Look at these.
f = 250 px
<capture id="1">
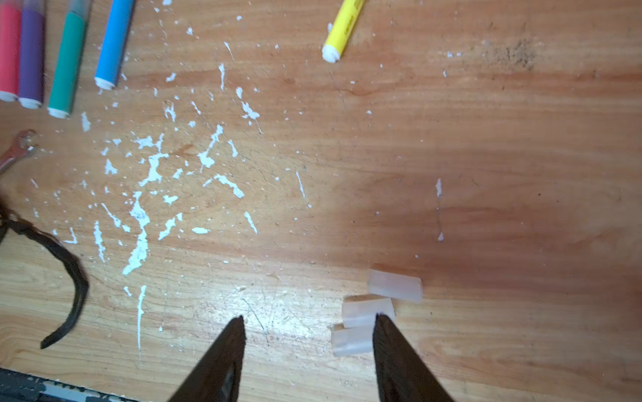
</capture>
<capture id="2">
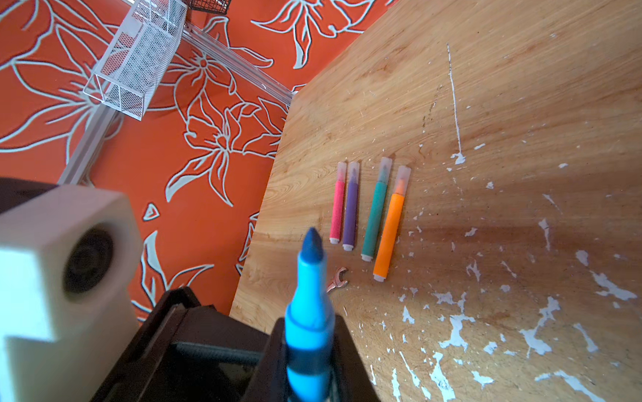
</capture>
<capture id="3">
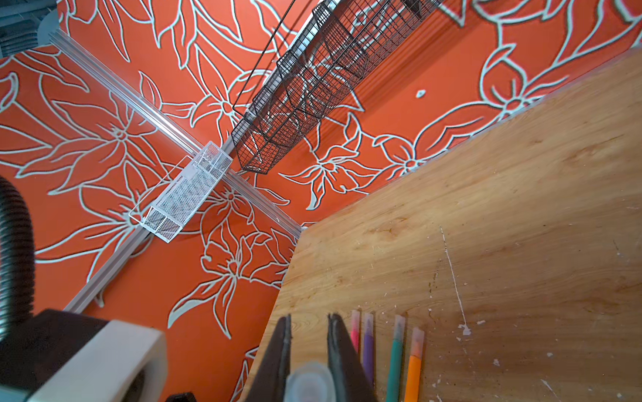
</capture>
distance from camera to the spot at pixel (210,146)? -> The spot at pixel (210,146) has a depth from the camera of 69.5cm.
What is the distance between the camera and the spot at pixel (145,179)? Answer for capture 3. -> The distance between the lens and the spot at pixel (145,179) is 70.5cm.
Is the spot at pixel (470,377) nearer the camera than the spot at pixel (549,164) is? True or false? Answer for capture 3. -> true
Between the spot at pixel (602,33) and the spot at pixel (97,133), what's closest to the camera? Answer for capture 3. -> Of the two, the spot at pixel (602,33) and the spot at pixel (97,133), the one nearest the camera is the spot at pixel (602,33).
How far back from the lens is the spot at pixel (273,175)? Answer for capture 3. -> The camera sees the spot at pixel (273,175) at a depth of 83.5cm.
